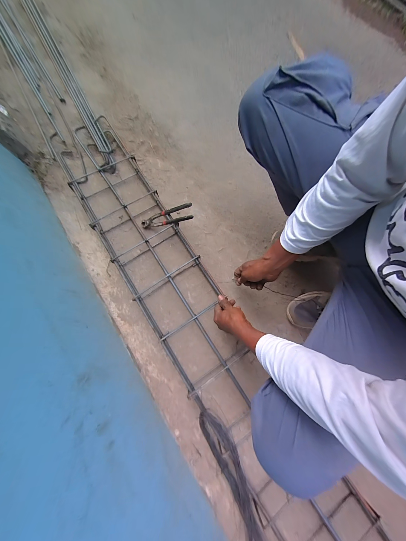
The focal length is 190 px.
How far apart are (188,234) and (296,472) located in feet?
2.070

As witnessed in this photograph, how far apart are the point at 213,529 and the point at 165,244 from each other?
790mm

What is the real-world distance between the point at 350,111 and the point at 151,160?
0.675 meters

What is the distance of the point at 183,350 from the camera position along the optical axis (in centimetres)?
62.7

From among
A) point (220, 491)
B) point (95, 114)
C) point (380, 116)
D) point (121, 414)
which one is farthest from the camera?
point (95, 114)

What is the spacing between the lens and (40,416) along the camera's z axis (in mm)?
284

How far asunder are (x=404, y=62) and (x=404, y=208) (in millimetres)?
1127

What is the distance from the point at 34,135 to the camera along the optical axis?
766 millimetres

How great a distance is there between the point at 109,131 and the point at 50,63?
0.478 m

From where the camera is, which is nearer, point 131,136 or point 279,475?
point 279,475

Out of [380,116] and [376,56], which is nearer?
[380,116]

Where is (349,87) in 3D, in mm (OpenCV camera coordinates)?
(261, -327, 342)

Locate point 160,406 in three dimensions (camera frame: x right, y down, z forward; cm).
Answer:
(-12.5, 39.7, 55.8)

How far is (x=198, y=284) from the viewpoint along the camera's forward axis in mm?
656

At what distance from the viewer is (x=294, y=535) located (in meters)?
0.513

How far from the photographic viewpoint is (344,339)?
34.5cm

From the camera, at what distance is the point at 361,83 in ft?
2.530

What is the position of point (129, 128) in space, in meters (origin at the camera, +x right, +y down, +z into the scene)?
(-0.318, -0.619, 0.831)

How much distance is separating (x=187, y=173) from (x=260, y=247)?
0.407 metres

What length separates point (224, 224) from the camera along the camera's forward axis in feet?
2.325

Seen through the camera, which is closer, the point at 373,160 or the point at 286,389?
the point at 373,160

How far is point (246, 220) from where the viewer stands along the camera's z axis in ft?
2.305

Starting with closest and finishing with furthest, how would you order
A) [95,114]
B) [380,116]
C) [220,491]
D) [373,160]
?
[380,116] → [373,160] → [220,491] → [95,114]
